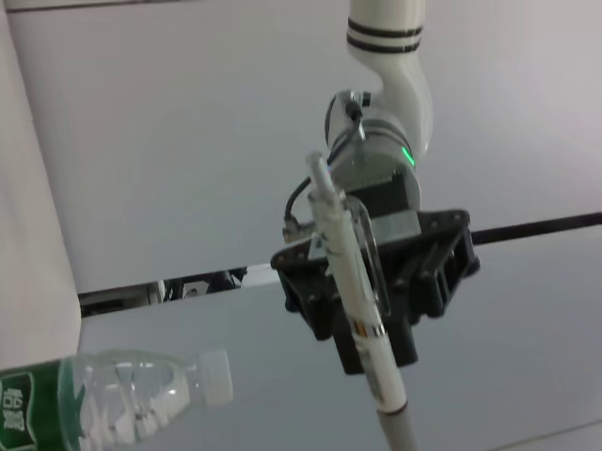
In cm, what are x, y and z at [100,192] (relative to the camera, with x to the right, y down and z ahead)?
(-29.6, -5.0, 81.8)

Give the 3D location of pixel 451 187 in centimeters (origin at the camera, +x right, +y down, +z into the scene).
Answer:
(23.8, -6.6, 94.8)

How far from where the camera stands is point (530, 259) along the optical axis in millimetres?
940

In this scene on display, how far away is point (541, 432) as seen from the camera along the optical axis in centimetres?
62.8

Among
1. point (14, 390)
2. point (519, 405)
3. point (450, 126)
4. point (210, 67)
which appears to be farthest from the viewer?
point (450, 126)

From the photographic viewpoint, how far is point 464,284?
89.0 cm

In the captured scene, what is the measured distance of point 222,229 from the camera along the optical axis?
2.908 ft

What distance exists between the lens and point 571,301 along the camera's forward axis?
0.835m

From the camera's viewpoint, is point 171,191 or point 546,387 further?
point 171,191

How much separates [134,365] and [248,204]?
21.30 inches

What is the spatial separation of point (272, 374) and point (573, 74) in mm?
659

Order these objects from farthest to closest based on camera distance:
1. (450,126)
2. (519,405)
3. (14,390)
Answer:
(450,126), (519,405), (14,390)

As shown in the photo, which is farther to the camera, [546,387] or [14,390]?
[546,387]

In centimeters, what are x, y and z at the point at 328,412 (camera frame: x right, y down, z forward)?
(2.5, 21.9, 67.2)

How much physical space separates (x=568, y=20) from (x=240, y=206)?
0.572m

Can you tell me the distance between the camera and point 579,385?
0.686 metres

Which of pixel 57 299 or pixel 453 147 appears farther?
pixel 453 147

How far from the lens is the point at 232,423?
0.665 m

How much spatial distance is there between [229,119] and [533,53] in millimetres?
476

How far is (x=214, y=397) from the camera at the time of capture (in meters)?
0.354

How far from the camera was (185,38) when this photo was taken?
0.755m

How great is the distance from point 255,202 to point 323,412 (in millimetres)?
342

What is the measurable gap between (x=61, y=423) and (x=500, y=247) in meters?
0.813
